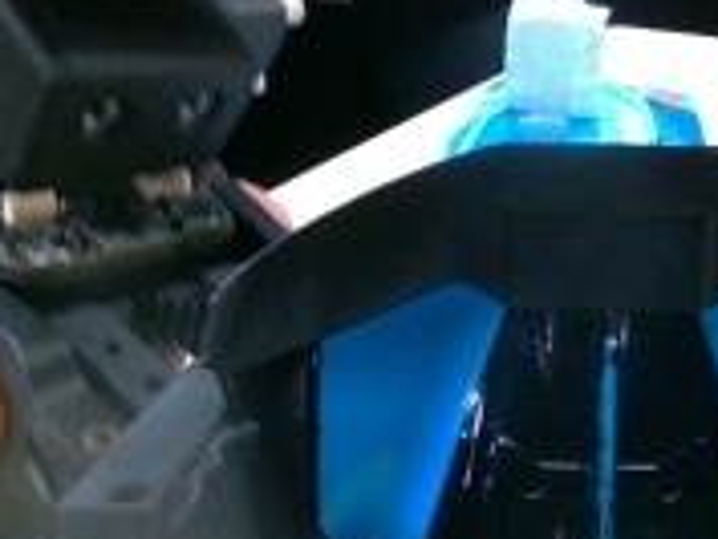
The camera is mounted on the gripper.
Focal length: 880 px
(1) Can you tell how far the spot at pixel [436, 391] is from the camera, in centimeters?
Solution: 7.7cm
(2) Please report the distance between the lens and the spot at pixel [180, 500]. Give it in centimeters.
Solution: 7.0cm
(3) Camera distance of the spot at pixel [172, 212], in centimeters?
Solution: 17.9cm
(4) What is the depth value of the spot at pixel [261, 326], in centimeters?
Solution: 7.6cm
